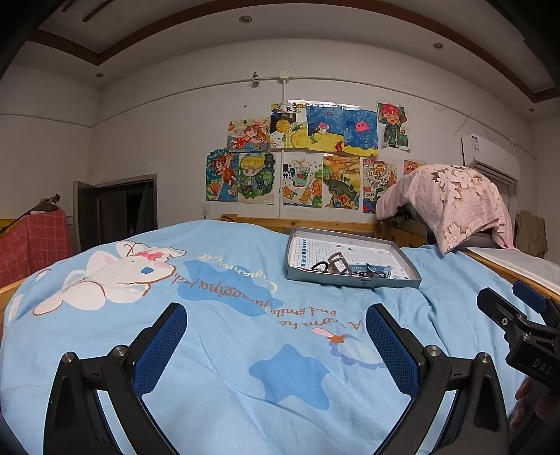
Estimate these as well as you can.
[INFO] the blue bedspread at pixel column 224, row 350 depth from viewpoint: 22.5 cm
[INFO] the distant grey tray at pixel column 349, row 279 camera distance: 45.5 cm
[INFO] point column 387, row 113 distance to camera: 117.6 cm
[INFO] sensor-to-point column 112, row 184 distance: 155.5 cm
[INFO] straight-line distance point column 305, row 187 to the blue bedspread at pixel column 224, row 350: 126.8 cm
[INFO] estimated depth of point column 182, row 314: 10.1 cm
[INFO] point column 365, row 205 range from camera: 133.7 cm
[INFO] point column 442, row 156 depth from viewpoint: 117.1 cm
